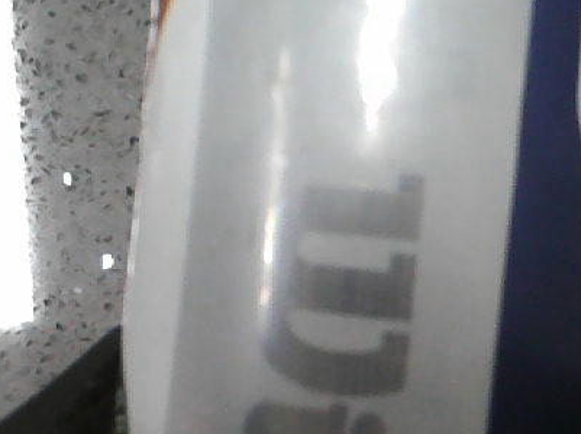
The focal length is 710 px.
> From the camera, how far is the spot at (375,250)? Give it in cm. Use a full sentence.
From the viewpoint of this photo, the spot at (375,250) is 7.8 cm away.
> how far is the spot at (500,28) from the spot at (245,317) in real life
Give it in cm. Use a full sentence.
The real-world distance between the spot at (245,317) and the spot at (500,28) is approximately 4.3 cm.
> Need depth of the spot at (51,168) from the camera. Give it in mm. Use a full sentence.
In camera coordinates, the spot at (51,168) has a depth of 183 mm.
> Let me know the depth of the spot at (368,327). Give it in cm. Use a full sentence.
The spot at (368,327) appears at a camera distance of 7.9 cm.
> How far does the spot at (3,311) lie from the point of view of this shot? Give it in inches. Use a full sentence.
The spot at (3,311) lies at roughly 7.1 in from the camera.
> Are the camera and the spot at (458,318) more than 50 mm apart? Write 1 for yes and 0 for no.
1
